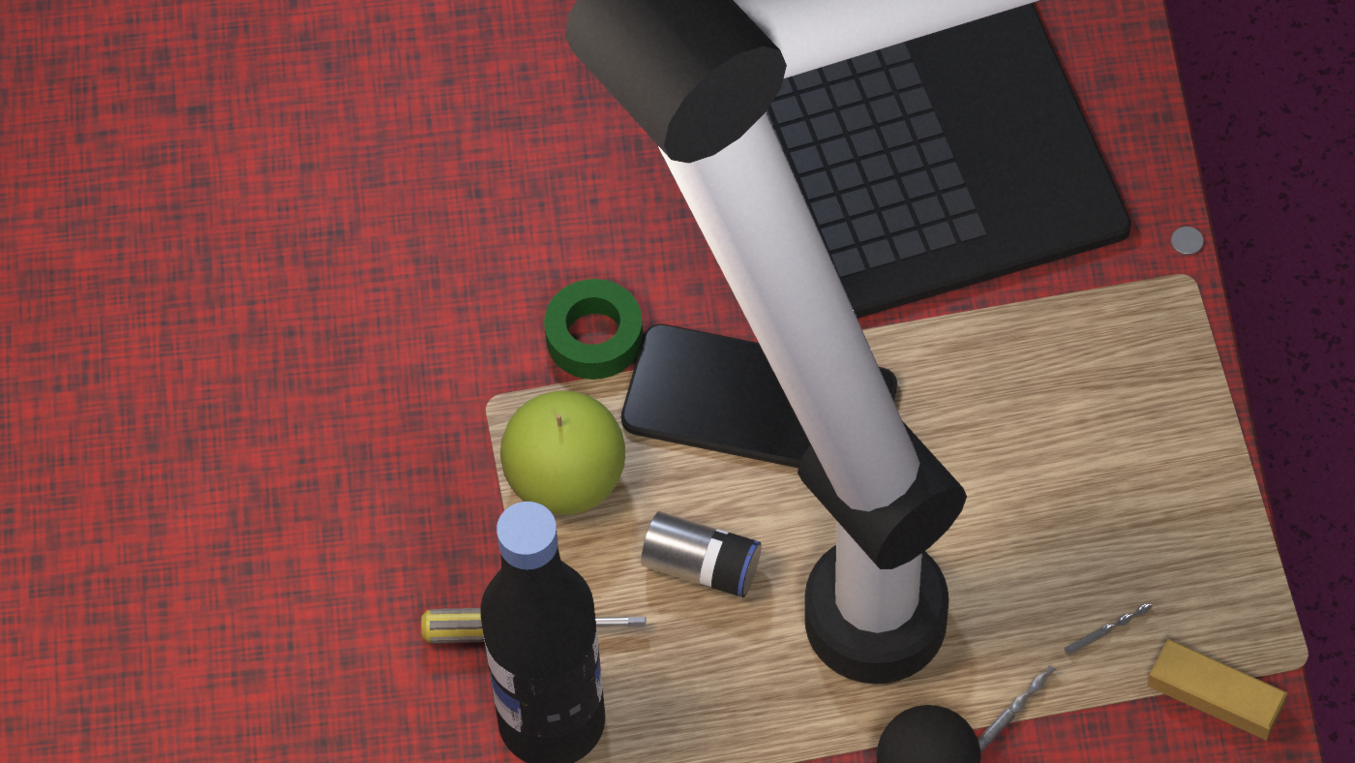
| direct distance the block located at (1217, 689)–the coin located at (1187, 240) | 0.30 meters. |
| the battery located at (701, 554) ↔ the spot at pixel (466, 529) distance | 0.14 meters. |
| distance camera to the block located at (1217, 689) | 2.07 meters. |
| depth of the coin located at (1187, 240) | 2.23 meters. |
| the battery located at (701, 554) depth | 2.11 meters. |
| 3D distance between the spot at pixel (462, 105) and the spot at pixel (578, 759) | 0.44 meters. |
